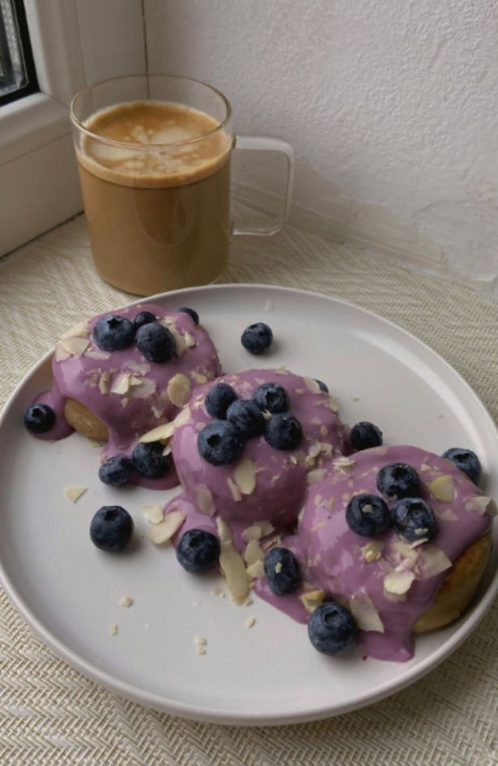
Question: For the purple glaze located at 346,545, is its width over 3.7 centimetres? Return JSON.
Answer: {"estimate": true}

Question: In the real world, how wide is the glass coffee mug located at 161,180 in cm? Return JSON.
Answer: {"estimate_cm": 9.5}

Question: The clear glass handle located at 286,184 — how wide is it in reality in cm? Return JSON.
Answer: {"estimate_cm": 3.0}

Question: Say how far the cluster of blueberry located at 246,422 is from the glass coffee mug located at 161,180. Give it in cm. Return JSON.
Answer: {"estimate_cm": 13.5}

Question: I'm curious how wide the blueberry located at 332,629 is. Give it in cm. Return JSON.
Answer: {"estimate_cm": 1.6}

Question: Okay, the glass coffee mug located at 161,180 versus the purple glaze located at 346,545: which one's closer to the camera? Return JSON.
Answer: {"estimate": "purple glaze"}

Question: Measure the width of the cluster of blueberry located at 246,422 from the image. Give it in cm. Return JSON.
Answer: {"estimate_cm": 3.4}

